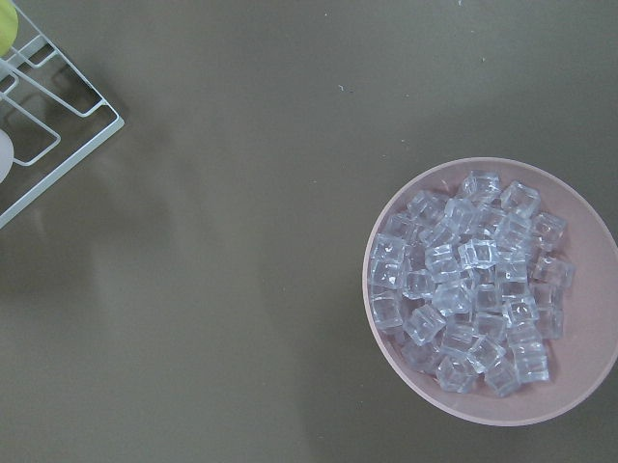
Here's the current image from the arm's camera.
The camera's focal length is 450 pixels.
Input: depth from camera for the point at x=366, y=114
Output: ~46.3 cm
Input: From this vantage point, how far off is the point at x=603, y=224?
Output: ~34.3 cm
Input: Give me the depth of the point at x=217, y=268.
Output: ~43.2 cm
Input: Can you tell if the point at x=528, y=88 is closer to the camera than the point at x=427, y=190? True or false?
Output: False
